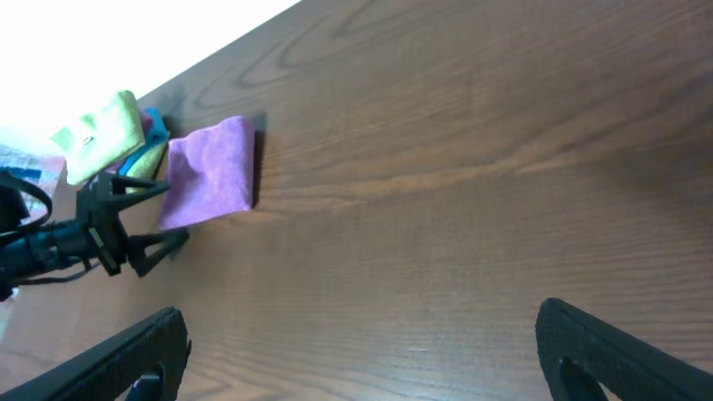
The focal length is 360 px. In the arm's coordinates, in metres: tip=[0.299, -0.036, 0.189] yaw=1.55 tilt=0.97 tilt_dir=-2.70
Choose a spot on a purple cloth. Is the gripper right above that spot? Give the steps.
Purple cloth: at (208, 176)
Where the gripper would land: (510, 346)
Offset right in the image: about -0.334 m
Offset up in the image: about 0.205 m
Image right, in the arm's axes = (cos(yaw), sin(yaw)) = (cos(1.55), sin(1.55)) = (0.021, 1.000)
Image up, in the arm's axes = (-sin(yaw), cos(yaw)) = (-1.000, 0.021)
Move = offset right * image right + offset up * image up = -0.334 * (0.021, 1.000) + 0.205 * (-1.000, 0.021) = (-0.212, -0.330) m
Target = tip + move = (0.299, -0.036) + (-0.212, -0.330) = (0.087, -0.366) m
Distance to move = sqrt((-0.212)^2 + (-0.330)^2) = 0.392 m
Lined up (within 0.02 m)? 0.392 >= 0.02, so no
